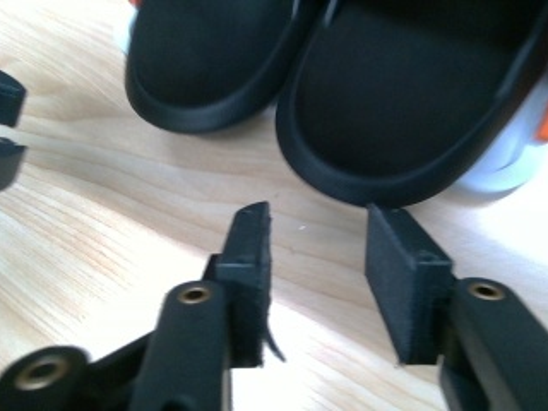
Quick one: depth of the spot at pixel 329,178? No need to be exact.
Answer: around 6 inches
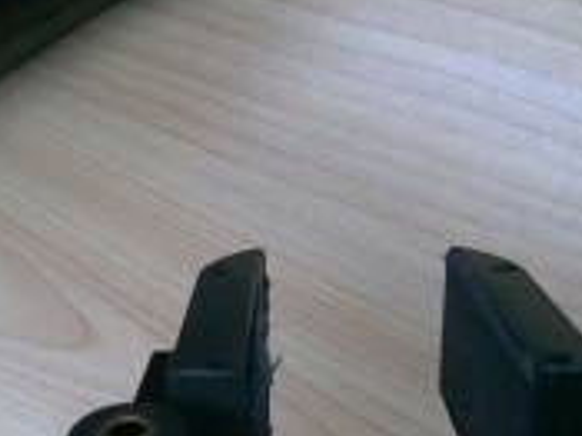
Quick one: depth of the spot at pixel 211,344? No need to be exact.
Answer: around 3 inches
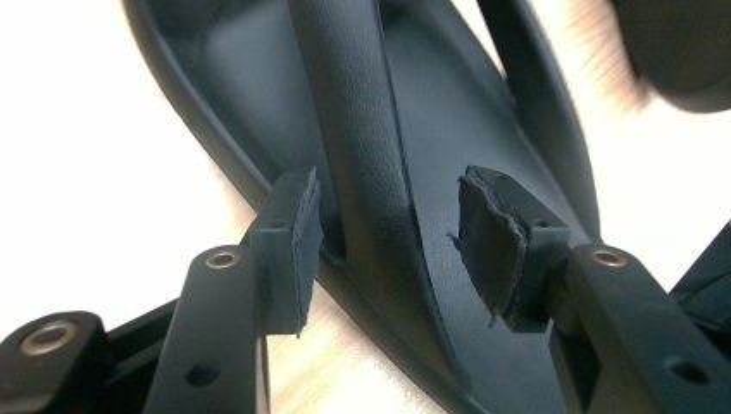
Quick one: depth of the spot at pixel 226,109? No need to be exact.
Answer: around 5 inches
